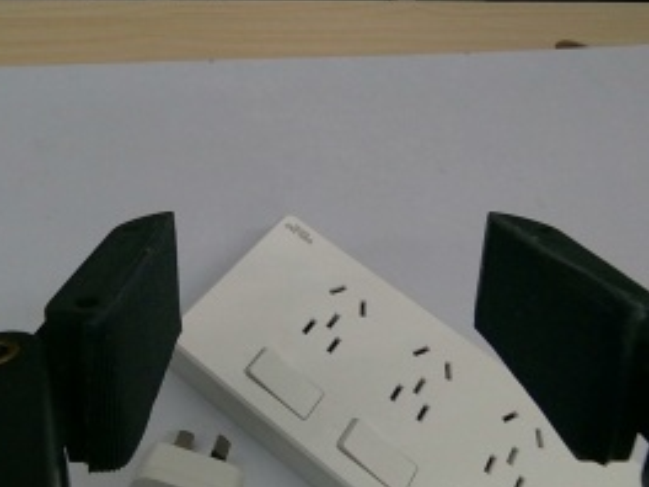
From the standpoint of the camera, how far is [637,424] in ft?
0.26

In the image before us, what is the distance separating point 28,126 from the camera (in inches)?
10.72

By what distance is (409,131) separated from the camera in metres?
0.34

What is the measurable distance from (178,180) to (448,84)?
210 millimetres

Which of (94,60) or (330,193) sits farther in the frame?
(94,60)

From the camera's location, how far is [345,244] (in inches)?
11.06

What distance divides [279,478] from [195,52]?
286 mm

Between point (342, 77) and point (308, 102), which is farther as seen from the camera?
point (342, 77)

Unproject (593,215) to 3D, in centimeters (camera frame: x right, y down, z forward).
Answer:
(16.7, -1.8, 34.2)

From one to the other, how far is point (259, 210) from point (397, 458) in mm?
141

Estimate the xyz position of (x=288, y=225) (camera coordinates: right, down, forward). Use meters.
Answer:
(-0.017, -0.009, 0.249)

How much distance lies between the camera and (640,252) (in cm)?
33.4

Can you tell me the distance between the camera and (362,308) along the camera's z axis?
233 mm

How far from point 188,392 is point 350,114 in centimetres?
20.2

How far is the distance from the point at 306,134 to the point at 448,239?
0.10 meters

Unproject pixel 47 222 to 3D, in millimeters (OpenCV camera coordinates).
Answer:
(-131, -10, 244)

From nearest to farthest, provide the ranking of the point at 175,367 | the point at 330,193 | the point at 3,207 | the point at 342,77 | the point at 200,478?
the point at 200,478 → the point at 175,367 → the point at 3,207 → the point at 330,193 → the point at 342,77

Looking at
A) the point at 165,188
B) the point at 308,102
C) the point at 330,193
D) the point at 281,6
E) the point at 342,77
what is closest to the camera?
the point at 165,188

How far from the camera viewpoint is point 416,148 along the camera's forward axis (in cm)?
33.7

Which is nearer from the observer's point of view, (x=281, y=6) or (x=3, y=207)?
(x=3, y=207)

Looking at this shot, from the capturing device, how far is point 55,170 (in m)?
0.26

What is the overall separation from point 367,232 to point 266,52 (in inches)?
6.85

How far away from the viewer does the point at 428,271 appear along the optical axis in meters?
0.28
